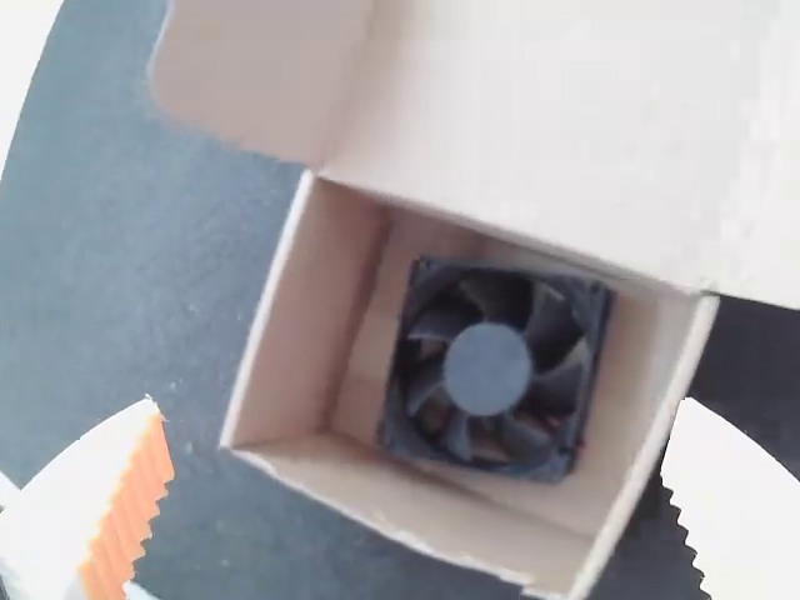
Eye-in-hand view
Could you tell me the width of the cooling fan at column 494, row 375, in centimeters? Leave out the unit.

9.3

